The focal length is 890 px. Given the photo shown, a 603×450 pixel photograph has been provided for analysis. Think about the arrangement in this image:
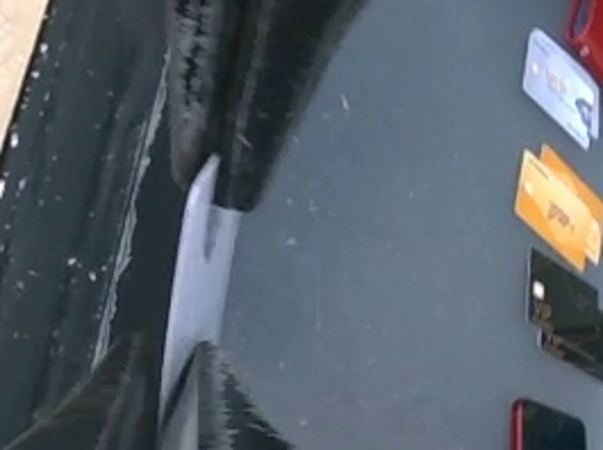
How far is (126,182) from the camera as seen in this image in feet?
1.308

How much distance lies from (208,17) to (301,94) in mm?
15

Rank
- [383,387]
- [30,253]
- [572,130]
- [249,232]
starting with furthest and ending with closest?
1. [572,130]
2. [383,387]
3. [249,232]
4. [30,253]

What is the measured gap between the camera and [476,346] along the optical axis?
0.555 m

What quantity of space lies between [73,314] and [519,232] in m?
0.349

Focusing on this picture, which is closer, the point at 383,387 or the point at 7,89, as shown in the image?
the point at 7,89

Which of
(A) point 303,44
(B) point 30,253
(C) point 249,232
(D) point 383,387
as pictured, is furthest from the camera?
(D) point 383,387

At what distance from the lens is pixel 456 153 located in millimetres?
582

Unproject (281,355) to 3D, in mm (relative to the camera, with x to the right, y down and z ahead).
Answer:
(-11, 64, 440)

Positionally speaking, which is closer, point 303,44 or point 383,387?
point 303,44

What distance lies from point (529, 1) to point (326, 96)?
267 millimetres

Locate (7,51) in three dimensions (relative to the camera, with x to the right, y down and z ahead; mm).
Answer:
(-127, -76, 373)

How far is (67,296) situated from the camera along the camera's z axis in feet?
1.201

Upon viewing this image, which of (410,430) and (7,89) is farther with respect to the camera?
(410,430)

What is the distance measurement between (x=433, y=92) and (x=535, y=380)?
0.199 metres

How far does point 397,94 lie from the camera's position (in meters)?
0.552

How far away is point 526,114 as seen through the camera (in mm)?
654

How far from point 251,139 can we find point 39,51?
0.298 m

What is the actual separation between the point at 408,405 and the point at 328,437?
66mm

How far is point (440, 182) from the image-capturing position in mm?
563

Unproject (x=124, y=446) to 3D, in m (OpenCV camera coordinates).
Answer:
(-0.019, 0.024, 0.094)

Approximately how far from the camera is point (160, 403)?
11.1 centimetres

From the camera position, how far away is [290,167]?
47.1cm
